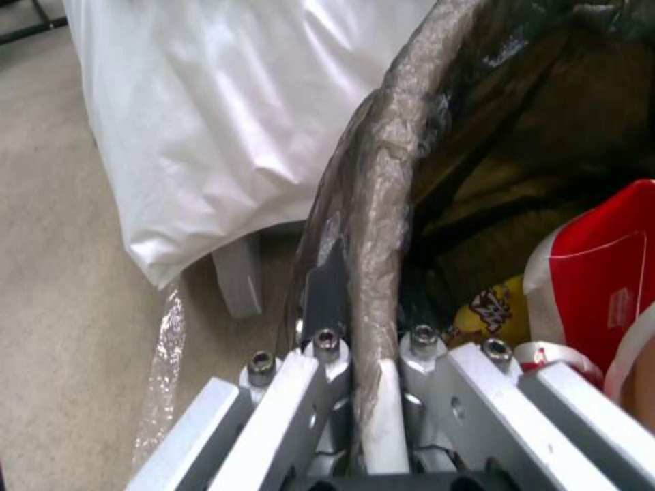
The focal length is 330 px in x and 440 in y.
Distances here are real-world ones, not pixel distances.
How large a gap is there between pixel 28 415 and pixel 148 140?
0.431m

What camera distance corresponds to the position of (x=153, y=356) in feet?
1.820

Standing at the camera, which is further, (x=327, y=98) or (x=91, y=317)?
(x=91, y=317)

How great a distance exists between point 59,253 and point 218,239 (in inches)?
20.62

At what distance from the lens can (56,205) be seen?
0.736 metres

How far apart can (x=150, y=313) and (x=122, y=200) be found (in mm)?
302

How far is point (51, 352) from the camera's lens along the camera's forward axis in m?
0.552

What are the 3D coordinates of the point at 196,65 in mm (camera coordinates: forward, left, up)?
(285, 112, 118)

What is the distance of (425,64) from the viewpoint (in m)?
0.116

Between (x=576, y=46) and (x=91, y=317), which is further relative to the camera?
(x=91, y=317)

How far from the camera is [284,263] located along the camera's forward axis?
24.63 inches

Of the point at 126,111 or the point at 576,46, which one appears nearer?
the point at 576,46

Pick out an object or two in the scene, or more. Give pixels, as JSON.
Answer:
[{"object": "yellow wrapper", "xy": [488, 310]}]

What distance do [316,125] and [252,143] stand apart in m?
0.063

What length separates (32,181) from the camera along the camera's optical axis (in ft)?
2.550

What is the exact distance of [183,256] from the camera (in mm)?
362

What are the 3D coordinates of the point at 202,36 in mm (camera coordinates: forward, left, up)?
(277, 105, 133)

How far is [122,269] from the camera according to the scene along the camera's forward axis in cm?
64.3
